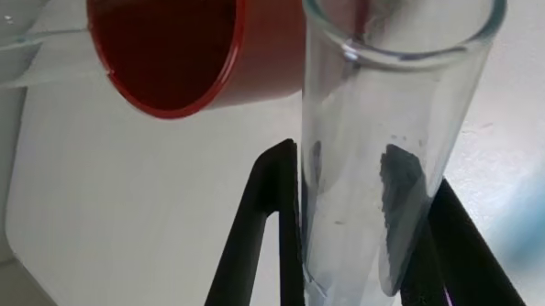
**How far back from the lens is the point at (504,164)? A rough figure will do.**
The camera is separated from the point at (504,164) by 9 in.

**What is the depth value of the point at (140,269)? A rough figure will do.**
The image puts the point at (140,269) at a depth of 16 in.

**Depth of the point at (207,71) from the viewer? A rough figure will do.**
Seen from the camera, the point at (207,71) lies at a depth of 10 in.

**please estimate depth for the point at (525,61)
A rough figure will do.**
The image puts the point at (525,61) at a depth of 9 in.

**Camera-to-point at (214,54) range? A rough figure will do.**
The estimated depth of the point at (214,54) from the camera is 10 in.

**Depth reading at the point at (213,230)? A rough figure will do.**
The estimated depth of the point at (213,230) from the camera is 14 in.

